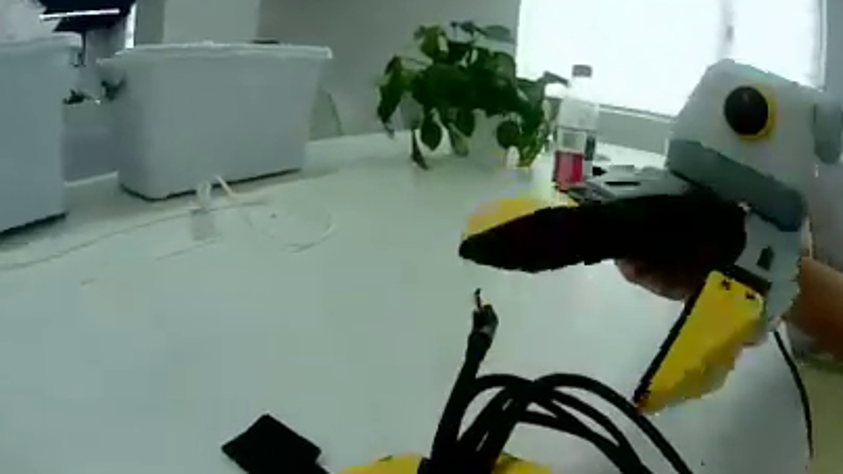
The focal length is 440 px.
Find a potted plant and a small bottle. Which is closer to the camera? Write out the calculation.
Potted plant: at (460, 84), depth ≈ 83.7 cm
Small bottle: at (574, 126), depth ≈ 62.7 cm
Depths: 62.7 < 83.7
Answer: small bottle
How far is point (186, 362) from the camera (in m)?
0.248
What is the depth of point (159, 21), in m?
2.064
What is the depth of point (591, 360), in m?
0.289
